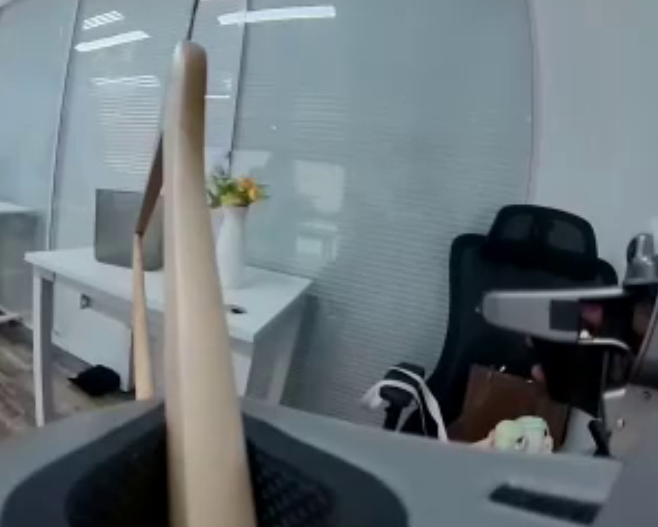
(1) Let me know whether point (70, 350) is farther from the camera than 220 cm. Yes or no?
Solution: No.
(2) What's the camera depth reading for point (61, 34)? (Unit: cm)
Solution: Roughly 130 cm from the viewpoint.
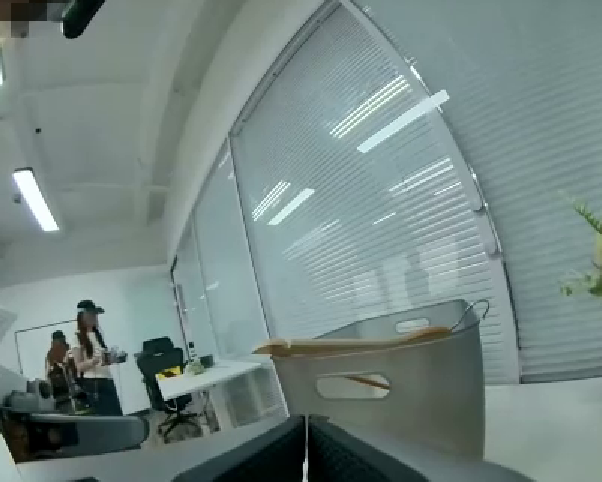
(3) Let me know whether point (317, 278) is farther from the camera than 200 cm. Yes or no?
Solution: No.
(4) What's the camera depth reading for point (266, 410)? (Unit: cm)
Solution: Roughly 125 cm from the viewpoint.
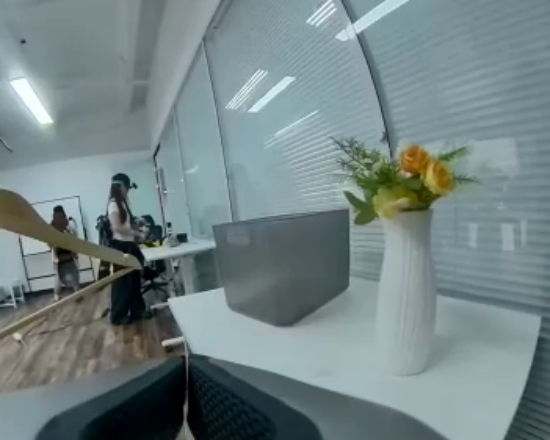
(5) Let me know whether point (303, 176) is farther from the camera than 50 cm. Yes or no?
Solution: Yes.
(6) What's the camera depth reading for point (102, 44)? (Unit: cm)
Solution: Roughly 217 cm from the viewpoint.
